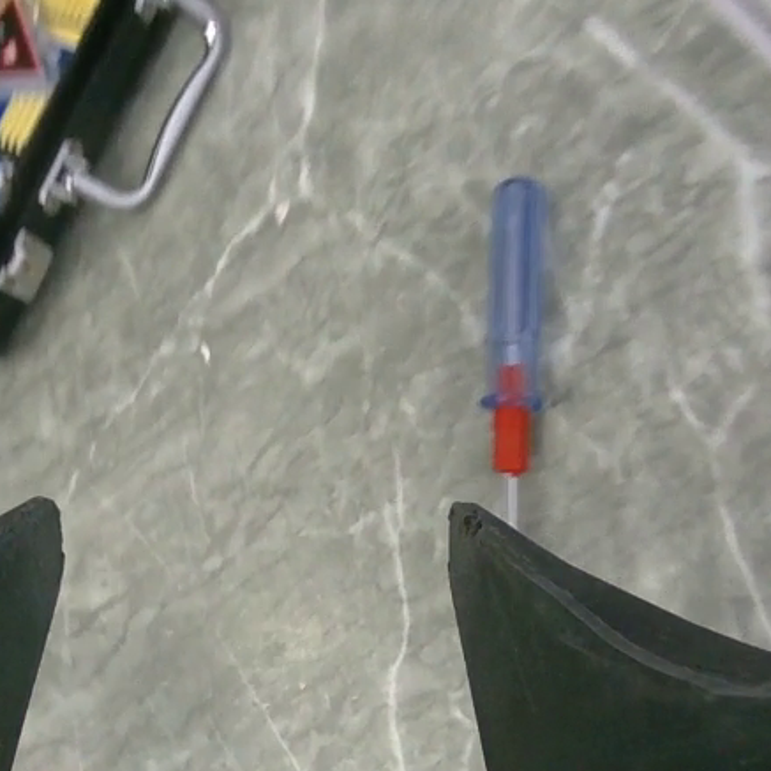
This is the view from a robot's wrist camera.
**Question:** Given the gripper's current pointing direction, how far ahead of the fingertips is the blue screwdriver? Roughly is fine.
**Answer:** Along the tool axis, the blue screwdriver sits beyond the tool tip by 7 in.

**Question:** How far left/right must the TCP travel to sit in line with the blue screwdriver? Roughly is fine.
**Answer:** With respect to the gripper tips, the lateral displacement of the blue screwdriver is 4 in right.

